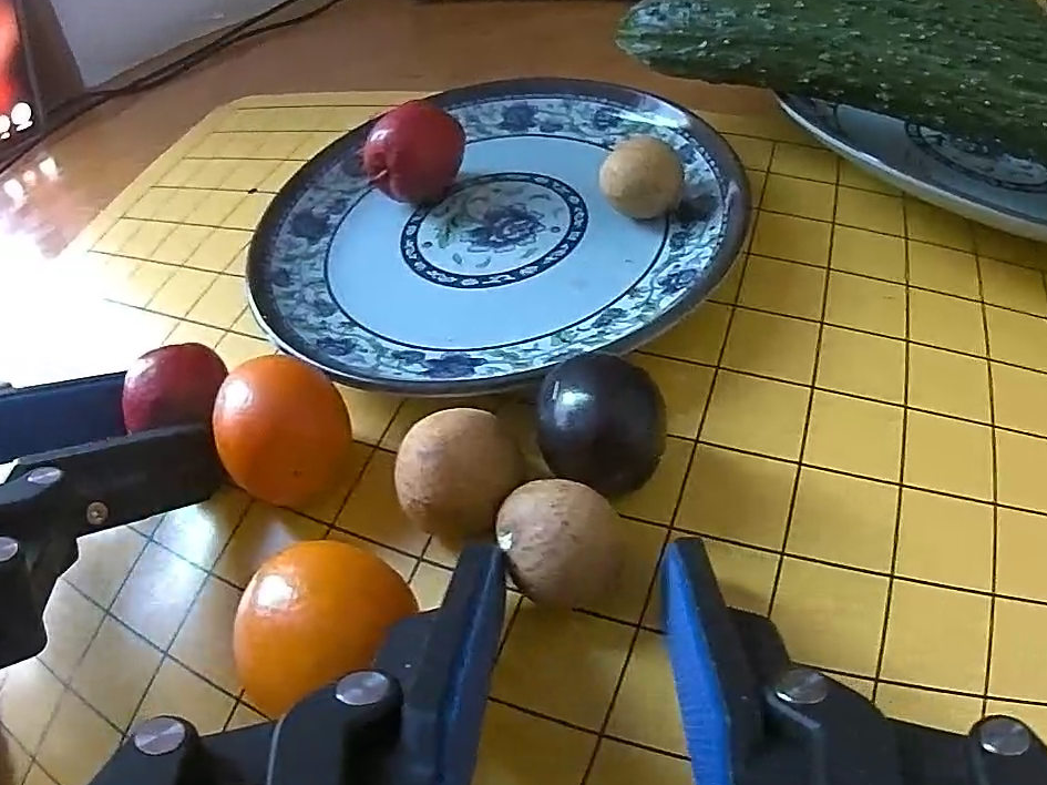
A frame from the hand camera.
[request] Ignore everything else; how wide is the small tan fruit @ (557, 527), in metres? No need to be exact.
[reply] 0.02
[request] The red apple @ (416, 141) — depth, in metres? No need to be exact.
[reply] 0.19
